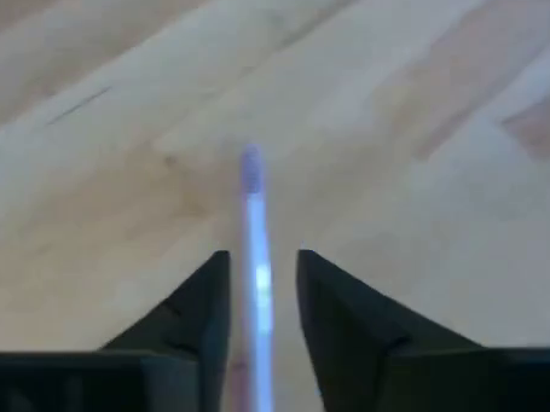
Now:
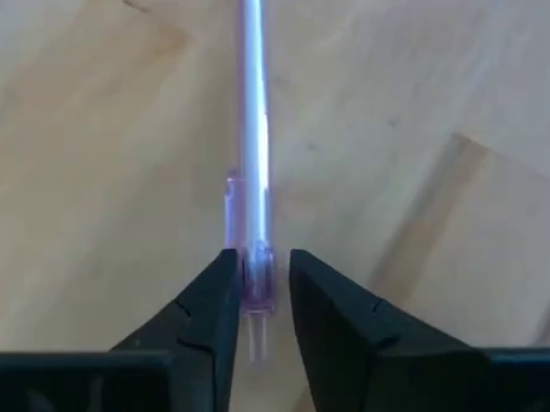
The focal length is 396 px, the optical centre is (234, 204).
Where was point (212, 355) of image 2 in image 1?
on the gripper
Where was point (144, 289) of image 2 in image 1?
out of view
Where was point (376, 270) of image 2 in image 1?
out of view
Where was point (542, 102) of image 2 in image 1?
hidden
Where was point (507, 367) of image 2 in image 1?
on the gripper
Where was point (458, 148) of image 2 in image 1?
hidden
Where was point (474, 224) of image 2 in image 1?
out of view
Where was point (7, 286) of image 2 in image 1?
hidden
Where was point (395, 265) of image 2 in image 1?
out of view
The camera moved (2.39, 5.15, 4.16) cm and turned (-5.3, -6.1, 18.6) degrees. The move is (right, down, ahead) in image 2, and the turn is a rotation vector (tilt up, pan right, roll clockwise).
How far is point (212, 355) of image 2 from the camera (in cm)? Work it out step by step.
Same point in image 1: it moves with the camera, so can't triangulate
Estimated depth ≈ 5.6 cm
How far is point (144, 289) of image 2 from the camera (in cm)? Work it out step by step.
Same point in image 1: out of view, so can't triangulate
Estimated depth ≈ 10.6 cm
